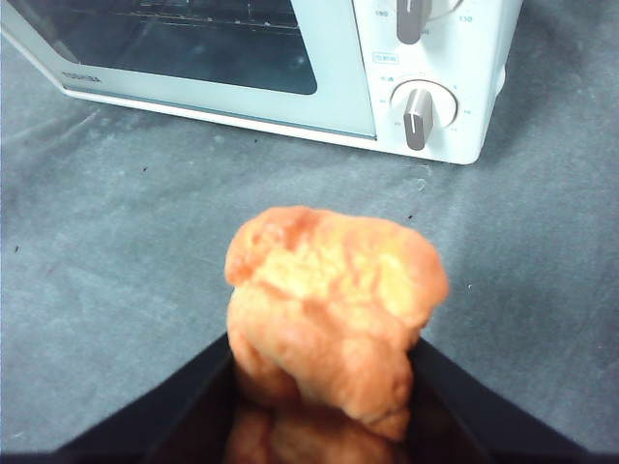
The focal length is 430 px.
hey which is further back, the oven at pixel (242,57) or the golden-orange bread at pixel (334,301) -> the oven
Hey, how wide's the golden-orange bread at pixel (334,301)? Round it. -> 4 centimeters
